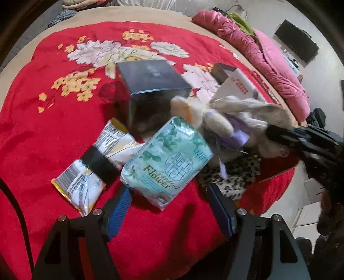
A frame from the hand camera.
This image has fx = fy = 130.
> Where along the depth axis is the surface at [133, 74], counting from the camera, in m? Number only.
0.12
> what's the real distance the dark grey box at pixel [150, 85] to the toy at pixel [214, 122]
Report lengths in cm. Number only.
7
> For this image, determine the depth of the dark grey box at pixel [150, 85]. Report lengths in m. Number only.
0.12
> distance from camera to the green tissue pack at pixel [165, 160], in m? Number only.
0.11
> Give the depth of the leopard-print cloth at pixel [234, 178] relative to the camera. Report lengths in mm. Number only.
146
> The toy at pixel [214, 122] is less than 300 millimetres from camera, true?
Yes.
